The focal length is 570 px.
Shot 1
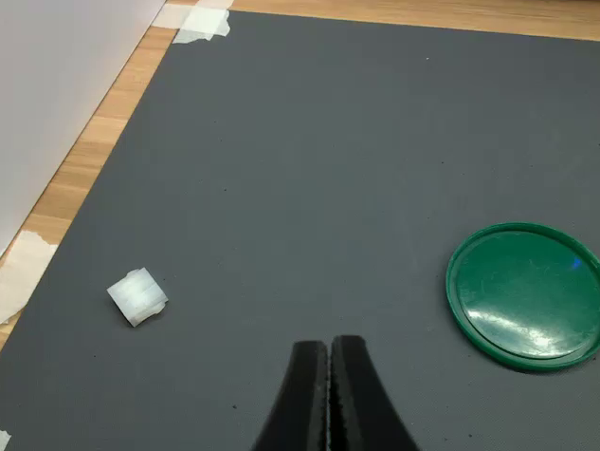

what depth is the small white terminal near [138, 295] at 33.0 cm.
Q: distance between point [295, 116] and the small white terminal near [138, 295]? 16.9 cm.
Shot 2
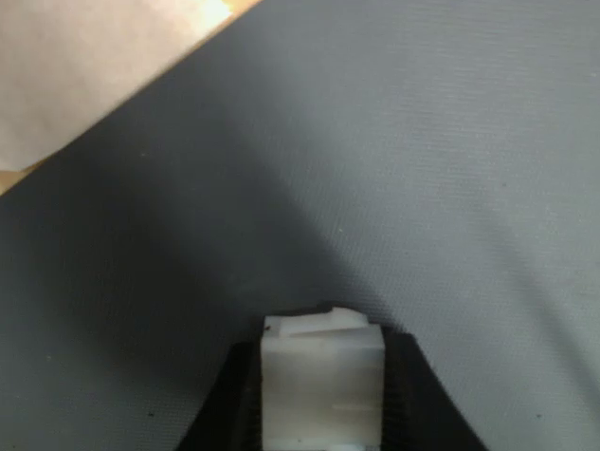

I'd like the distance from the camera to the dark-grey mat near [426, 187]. 11.3 cm.
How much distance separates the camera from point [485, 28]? 10.5 cm.
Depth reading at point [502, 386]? 12.3 cm.
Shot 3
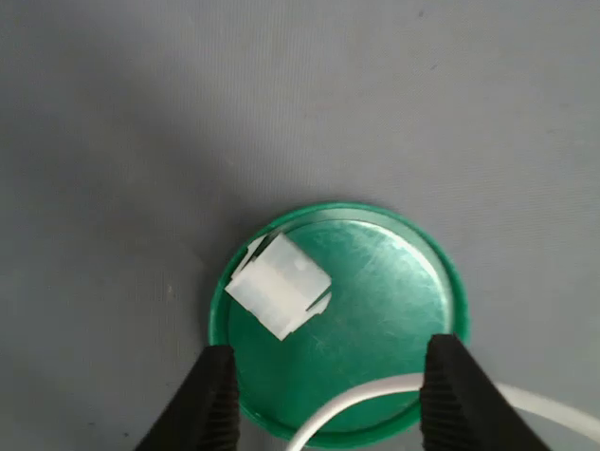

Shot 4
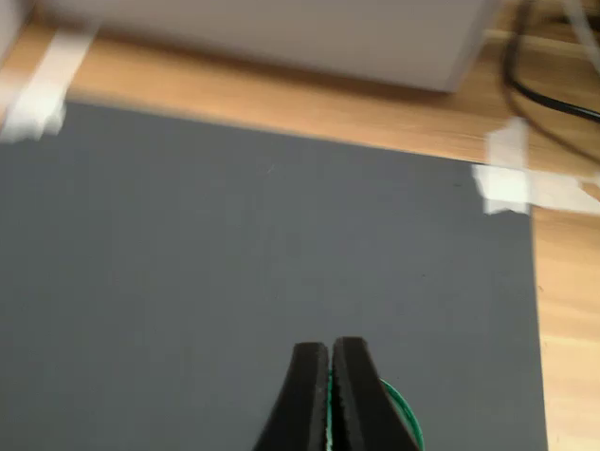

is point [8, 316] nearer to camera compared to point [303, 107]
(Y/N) Y.
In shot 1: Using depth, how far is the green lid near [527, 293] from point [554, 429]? 7.1 cm.
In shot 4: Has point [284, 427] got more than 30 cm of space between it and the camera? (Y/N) N.
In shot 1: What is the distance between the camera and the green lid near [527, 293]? 31.5 cm.
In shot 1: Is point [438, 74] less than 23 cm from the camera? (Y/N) N.
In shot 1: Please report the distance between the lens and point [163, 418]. 29.8 cm.
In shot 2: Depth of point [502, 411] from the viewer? 12.5 cm.
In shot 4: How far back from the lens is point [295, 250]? 40.1 cm.
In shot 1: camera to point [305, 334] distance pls 31.6 cm.
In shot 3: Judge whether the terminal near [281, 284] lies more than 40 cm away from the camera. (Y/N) N.
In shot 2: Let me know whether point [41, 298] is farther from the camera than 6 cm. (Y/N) Y.
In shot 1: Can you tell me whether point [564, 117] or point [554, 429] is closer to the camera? Point [554, 429].
